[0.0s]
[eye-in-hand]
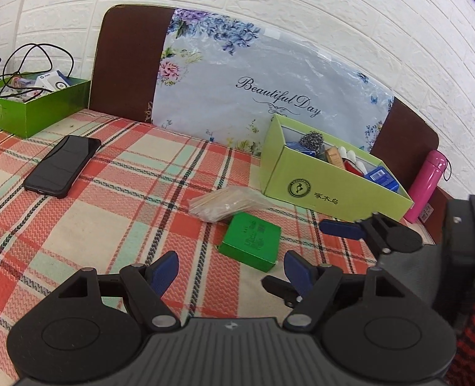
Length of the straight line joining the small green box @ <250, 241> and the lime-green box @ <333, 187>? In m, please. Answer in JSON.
{"estimate_m": 0.174}
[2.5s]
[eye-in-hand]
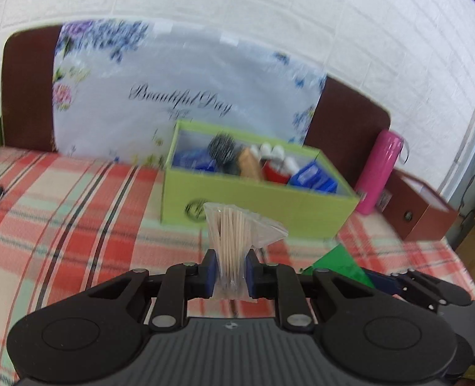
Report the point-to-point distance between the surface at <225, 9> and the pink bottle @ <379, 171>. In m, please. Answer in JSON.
{"estimate_m": 0.444}
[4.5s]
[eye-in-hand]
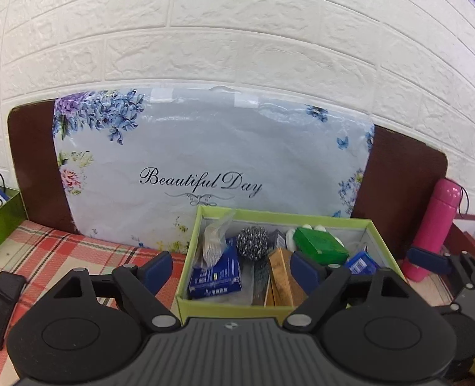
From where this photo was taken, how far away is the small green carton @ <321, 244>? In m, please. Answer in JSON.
{"estimate_m": 0.274}
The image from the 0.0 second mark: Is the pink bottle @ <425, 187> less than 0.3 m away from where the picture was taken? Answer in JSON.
{"estimate": false}
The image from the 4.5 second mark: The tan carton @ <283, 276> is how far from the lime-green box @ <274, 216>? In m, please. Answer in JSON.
{"estimate_m": 0.112}
